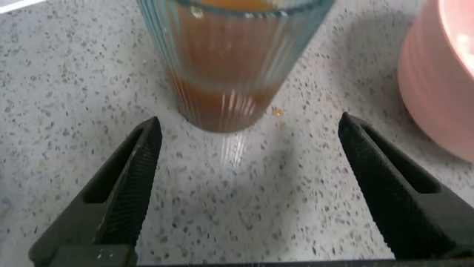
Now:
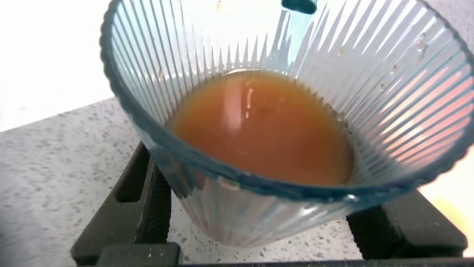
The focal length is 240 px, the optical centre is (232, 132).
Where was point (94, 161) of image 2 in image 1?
[60, 62]
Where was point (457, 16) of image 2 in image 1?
out of view
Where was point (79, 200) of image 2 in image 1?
[48, 103]
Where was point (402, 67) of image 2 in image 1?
out of view
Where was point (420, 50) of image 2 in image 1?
out of view
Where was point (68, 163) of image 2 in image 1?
[29, 65]
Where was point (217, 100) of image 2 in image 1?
out of view
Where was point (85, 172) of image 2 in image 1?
[51, 74]
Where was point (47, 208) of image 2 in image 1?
[10, 113]
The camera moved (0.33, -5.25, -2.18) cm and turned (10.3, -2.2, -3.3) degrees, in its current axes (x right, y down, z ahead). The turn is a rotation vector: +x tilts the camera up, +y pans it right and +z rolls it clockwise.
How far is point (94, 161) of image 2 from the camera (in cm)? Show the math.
Match in image 1: (60, 62)
Lens distortion: small
With the camera's turn undone = (60, 62) rotated by (-10.3, 2.2, 3.3) degrees = (82, 99)
Shift in y = 99 - 161 = -62 px
Pixels from centre = 99 - 132 = -33 px
Depth = (focal length × move down - pixels from centre × move ahead) / shift = (240 × (-5.25) - (-33) × (-2.18)) / (-62) = (-1260 - 71.94) / (-62) = -1331.94 / (-62) = 21.5 cm
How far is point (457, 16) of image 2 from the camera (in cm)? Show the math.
Match in image 1: out of view, so can't triangulate
Depth by eye ≈ 39.1 cm
